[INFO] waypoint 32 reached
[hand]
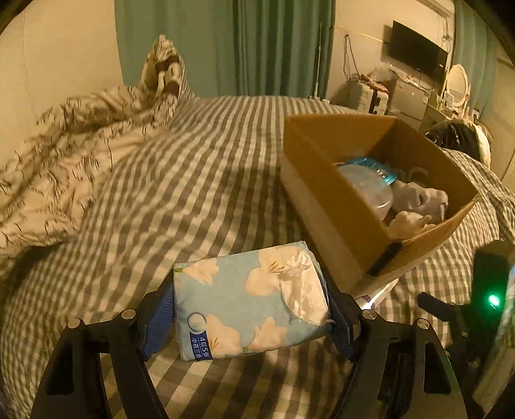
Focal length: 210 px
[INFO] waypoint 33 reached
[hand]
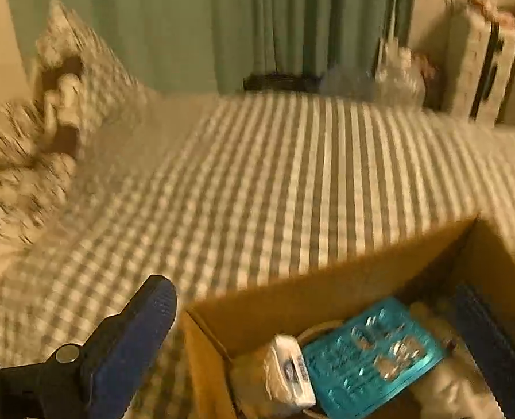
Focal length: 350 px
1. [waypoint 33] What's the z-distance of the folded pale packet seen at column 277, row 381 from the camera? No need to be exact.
Its depth is about 21 cm.
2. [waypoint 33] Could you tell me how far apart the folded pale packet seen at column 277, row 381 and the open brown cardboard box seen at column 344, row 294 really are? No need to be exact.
The distance is about 8 cm.
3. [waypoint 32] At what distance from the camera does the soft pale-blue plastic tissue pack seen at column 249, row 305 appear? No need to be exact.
Roughly 8 cm.
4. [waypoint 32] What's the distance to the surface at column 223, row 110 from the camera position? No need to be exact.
About 46 cm from the camera.
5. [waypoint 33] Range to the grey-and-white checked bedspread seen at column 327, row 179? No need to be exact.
Close to 40 cm.
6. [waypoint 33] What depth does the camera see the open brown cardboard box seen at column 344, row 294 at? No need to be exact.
That's 24 cm.
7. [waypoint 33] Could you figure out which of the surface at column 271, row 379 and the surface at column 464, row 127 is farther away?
The surface at column 464, row 127.
